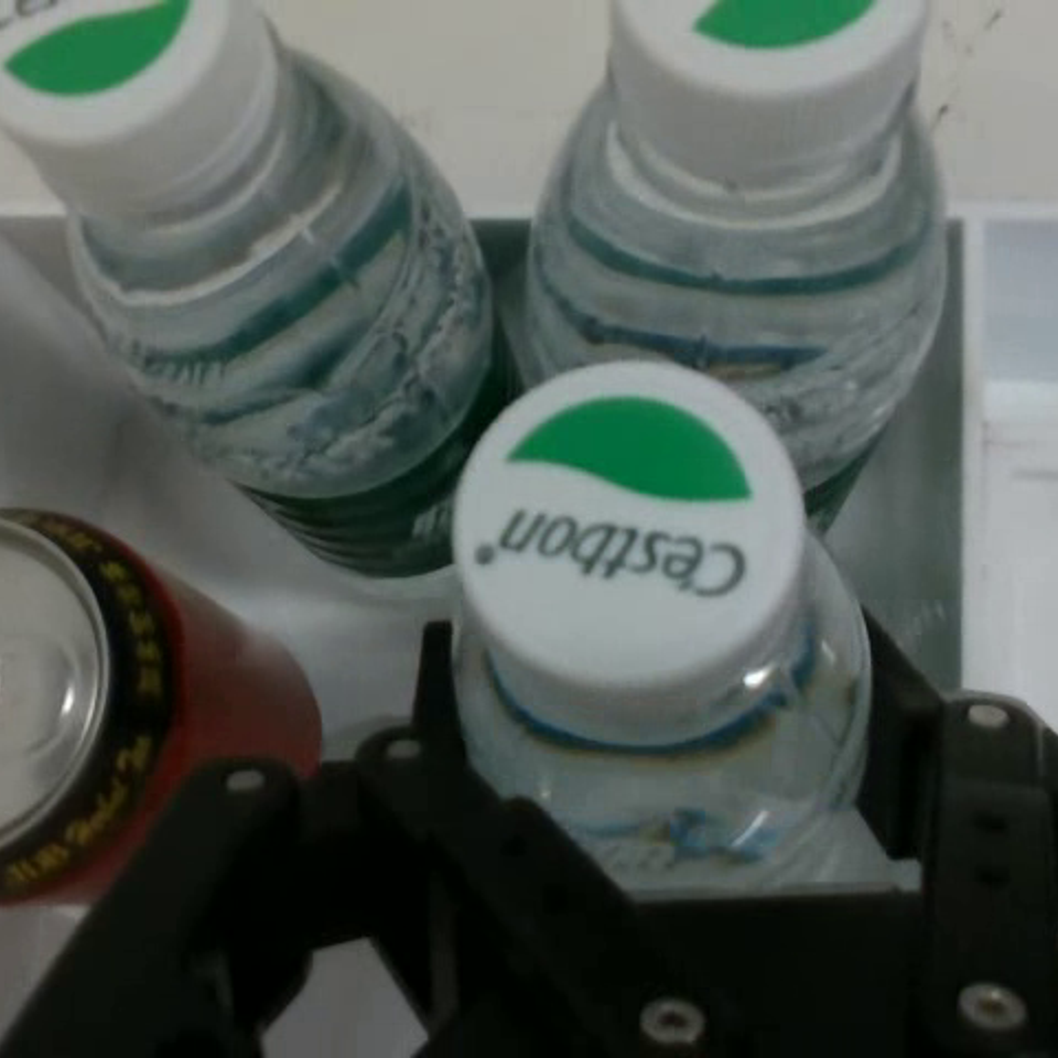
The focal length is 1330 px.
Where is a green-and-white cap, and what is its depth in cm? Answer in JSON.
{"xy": [752, 93], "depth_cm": 14.1}
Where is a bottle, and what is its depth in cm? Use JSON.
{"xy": [739, 221], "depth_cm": 16.3}
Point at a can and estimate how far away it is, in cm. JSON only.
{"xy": [3, 688], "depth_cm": 20.3}
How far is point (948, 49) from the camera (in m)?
0.333
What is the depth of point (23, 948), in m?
0.301
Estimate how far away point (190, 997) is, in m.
0.105
